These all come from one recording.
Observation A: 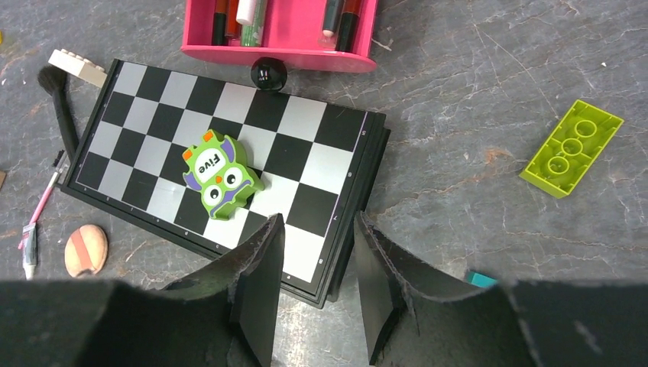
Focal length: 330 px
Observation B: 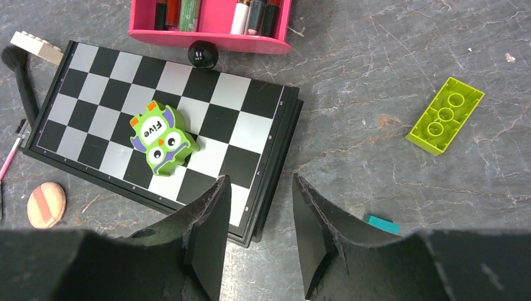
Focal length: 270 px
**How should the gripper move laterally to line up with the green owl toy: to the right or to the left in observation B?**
Left

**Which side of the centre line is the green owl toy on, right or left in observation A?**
Left

